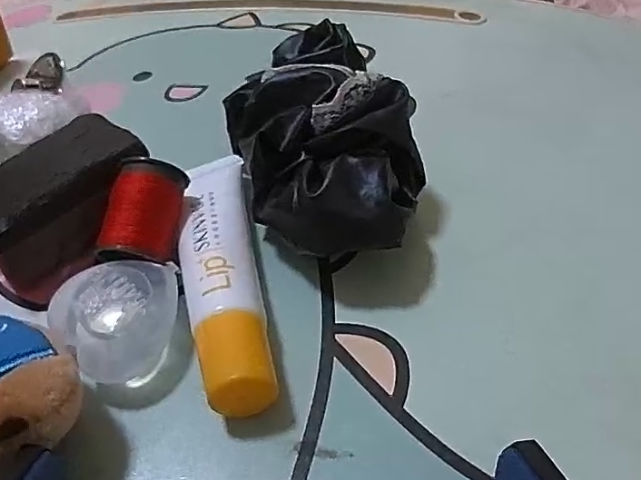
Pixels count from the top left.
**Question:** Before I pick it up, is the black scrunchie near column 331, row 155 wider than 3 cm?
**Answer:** yes

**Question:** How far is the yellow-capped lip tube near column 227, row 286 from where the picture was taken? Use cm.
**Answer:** It's about 13.5 cm away.

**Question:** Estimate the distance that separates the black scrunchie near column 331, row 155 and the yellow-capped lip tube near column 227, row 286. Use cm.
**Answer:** Estimated: 4.7 cm.

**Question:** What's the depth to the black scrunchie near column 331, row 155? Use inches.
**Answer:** 5.8 in.

